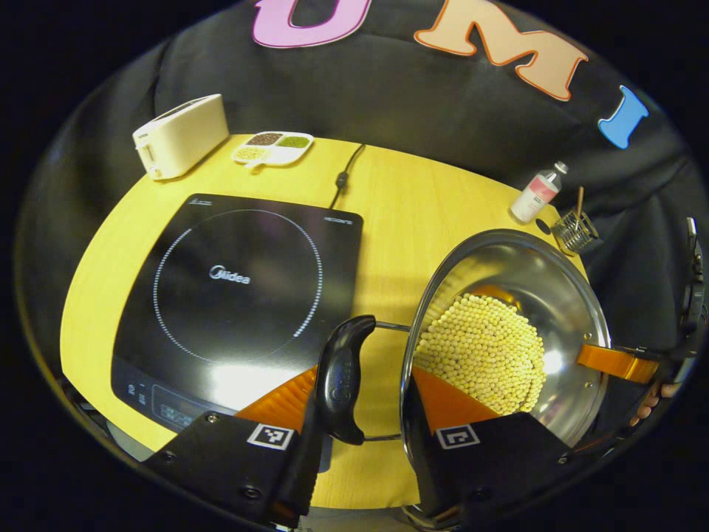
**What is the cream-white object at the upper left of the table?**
A toaster

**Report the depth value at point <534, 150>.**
0.375 m.

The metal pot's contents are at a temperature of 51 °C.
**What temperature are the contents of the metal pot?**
51 °C

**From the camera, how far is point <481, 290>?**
0.210 m.

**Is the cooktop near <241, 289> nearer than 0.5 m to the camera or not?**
Yes.

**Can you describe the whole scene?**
A gripper with orange fingers is at a yellow table, holding the black handle of a metal pot filled with pale yellow round pieces. A black cooktop sits on the left, with a white toaster and a small divided dish behind it. A bottle and a small container stand at the far right of the table, and large colored letters hang on a dark curtain in the background.

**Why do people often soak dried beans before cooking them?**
Soaking softens the beans so they cook faster and more evenly.

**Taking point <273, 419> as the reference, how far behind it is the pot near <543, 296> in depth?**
0.121 m.

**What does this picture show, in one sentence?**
It shows a gripper holding a pot of pale yellow round pieces beside a black cooktop on a yellow table.

